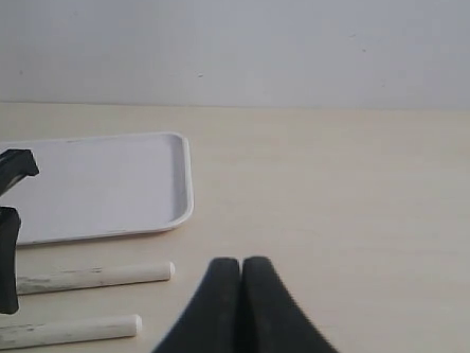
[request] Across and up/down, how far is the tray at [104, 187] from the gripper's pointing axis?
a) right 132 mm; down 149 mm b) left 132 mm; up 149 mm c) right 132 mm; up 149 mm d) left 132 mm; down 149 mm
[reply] d
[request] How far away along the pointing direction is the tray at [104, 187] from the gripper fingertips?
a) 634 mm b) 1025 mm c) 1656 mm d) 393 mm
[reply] d
